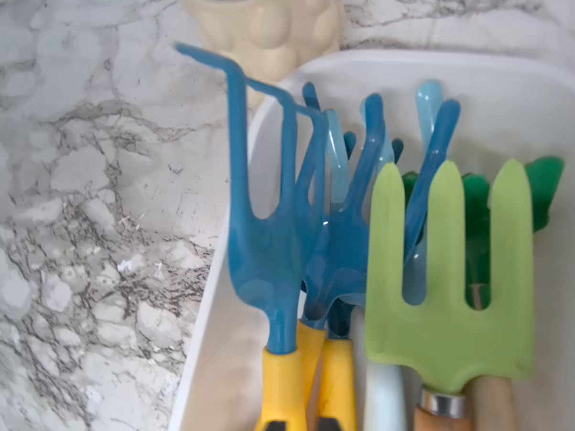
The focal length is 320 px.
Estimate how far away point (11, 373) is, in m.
0.242
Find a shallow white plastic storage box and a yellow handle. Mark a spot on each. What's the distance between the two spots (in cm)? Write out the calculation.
Shallow white plastic storage box: pixel (534, 112), depth ≈ 15.1 cm
Yellow handle: pixel (336, 381), depth ≈ 15.7 cm
Gap across the image ≈ 15.1 cm
Depth gap = 15.7 − 15.1 = 0.6 cm
Total distance = √(gap across the image² + depth gap²) = √(15.1² + 0.6²) = 15.1 cm
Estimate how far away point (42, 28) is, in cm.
31.2
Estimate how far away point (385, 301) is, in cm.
14.9
